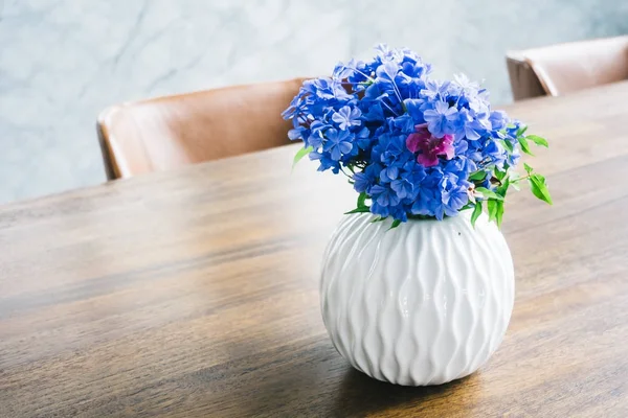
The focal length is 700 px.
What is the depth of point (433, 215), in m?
0.571
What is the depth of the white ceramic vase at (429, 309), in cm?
58.2
